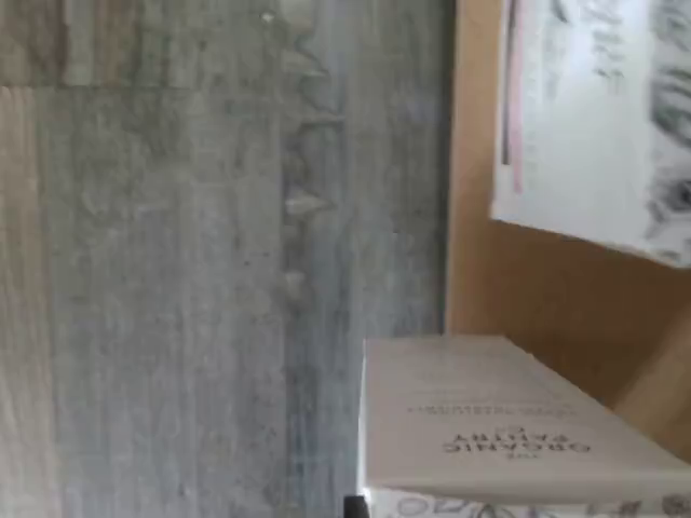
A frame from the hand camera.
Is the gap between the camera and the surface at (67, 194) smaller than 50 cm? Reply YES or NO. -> YES
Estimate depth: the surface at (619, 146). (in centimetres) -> Around 15.2 cm.
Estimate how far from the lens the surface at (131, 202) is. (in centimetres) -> 39.0 cm.
